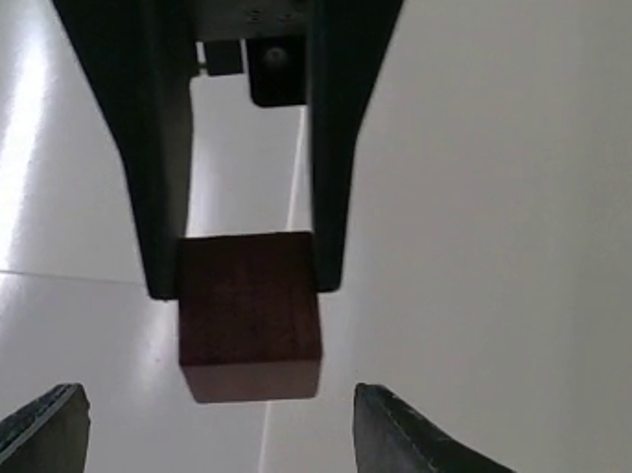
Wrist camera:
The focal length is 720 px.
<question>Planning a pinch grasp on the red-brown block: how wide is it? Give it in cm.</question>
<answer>approx. 2.9 centimetres</answer>
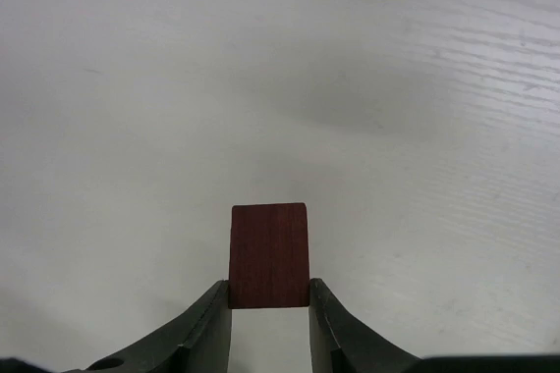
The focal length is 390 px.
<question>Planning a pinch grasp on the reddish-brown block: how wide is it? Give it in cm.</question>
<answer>approx. 2.9 centimetres</answer>
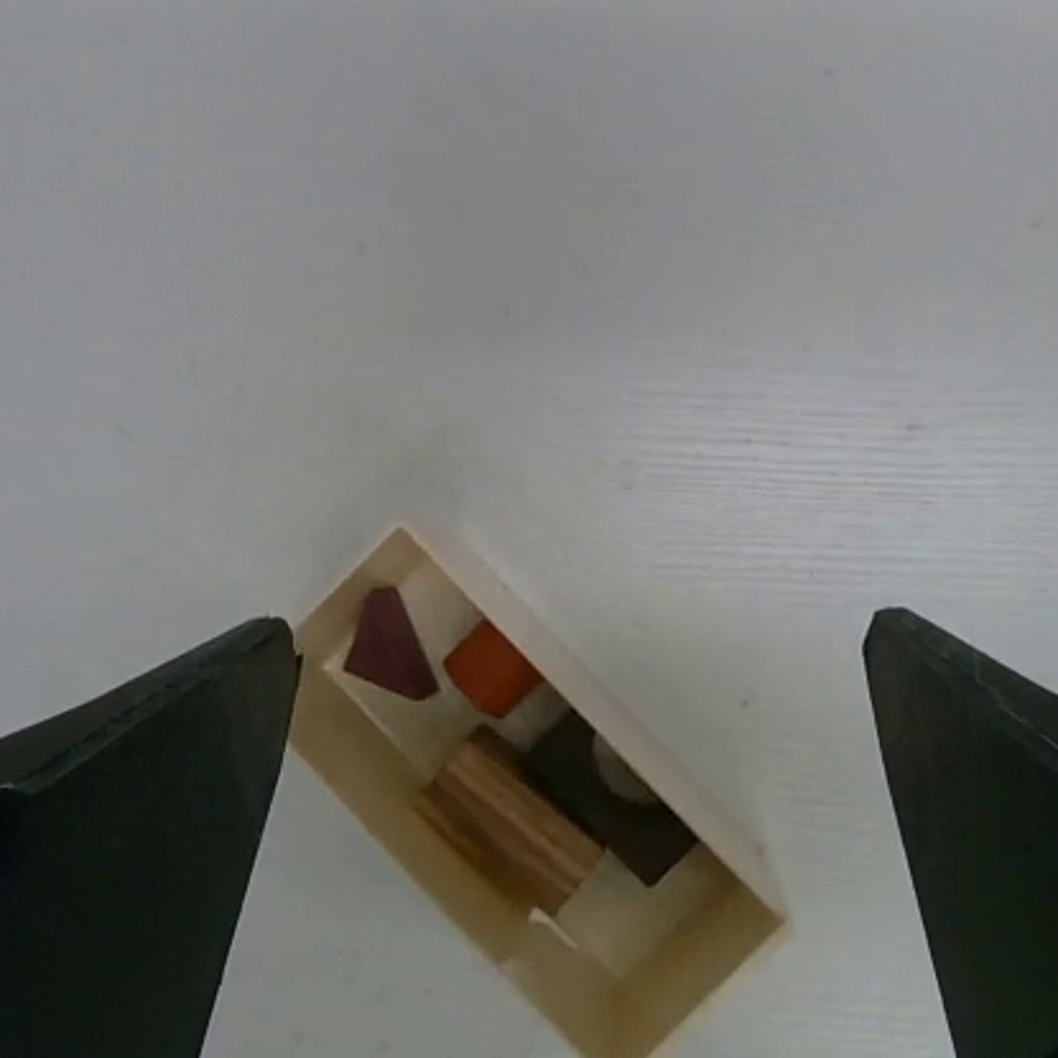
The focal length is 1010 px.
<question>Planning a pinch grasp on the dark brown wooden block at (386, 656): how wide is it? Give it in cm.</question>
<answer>approx. 2.8 centimetres</answer>
